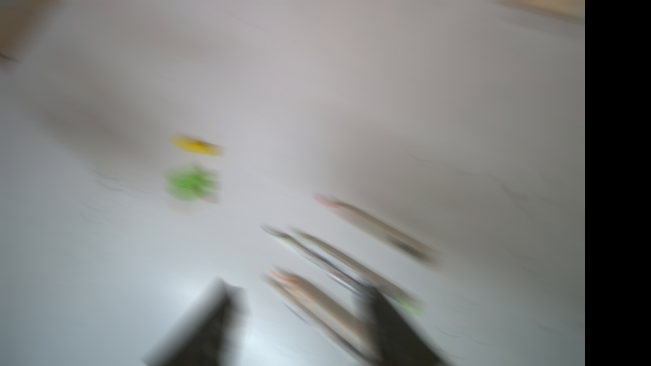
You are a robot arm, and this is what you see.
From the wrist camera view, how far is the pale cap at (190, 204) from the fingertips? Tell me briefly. About 21.1 cm from the pale cap at (190, 204).
